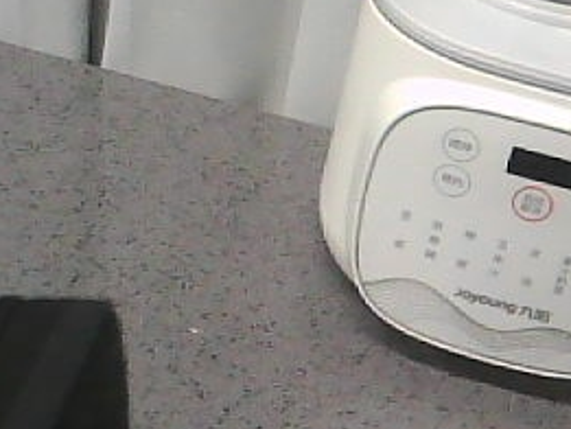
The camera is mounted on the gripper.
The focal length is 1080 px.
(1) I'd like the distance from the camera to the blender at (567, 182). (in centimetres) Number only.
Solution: 45.6
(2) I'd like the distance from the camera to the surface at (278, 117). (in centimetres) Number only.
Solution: 70.9
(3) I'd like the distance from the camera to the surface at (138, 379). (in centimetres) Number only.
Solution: 51.9
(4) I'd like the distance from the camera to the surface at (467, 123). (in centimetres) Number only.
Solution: 45.5
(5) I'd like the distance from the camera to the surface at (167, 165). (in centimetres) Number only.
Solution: 65.2
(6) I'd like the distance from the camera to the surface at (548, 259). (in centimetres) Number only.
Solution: 48.0
